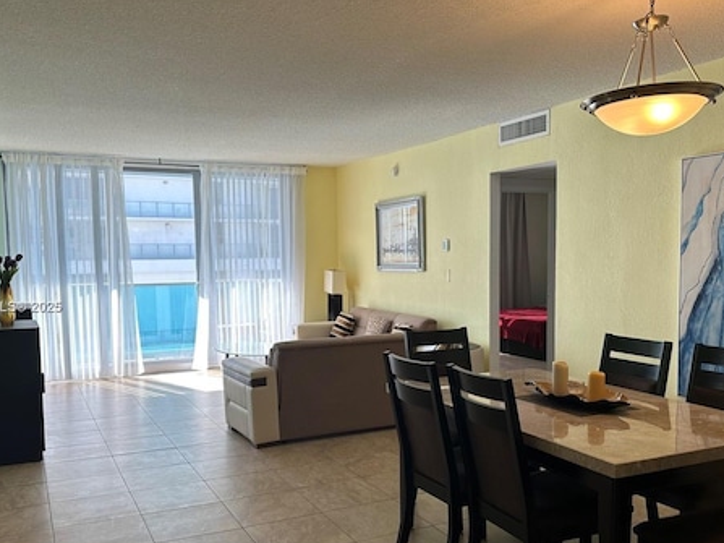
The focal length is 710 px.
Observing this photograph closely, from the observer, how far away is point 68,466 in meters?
4.64

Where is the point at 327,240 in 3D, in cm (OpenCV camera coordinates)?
(-43, -39, 912)

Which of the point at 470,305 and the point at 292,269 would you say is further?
the point at 292,269

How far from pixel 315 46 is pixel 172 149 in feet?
13.4

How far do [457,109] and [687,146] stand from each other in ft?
5.62

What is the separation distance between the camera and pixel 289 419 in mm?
5027

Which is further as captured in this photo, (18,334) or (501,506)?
(18,334)

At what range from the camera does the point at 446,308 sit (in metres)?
6.72

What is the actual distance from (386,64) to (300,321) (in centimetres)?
523

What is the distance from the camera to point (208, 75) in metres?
4.28

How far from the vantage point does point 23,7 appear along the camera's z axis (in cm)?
313

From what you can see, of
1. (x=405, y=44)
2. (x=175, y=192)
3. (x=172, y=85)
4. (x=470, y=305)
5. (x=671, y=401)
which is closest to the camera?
(x=671, y=401)

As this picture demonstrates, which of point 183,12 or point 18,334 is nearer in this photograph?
point 183,12

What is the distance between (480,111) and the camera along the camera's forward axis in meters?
5.43

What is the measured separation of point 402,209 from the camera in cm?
745

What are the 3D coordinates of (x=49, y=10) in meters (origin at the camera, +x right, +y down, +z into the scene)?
(-1.36, -1.13, 3.17)

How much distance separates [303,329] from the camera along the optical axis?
7956 millimetres

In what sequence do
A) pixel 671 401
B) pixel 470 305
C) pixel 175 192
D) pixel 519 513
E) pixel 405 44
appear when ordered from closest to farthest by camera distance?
1. pixel 519 513
2. pixel 671 401
3. pixel 405 44
4. pixel 470 305
5. pixel 175 192

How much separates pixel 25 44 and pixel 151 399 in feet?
12.7

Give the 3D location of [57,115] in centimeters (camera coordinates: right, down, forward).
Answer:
(-234, -119, 556)

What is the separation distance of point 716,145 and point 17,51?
3865 mm

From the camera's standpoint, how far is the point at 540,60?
4.01 metres

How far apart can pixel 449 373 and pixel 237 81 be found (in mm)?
2638
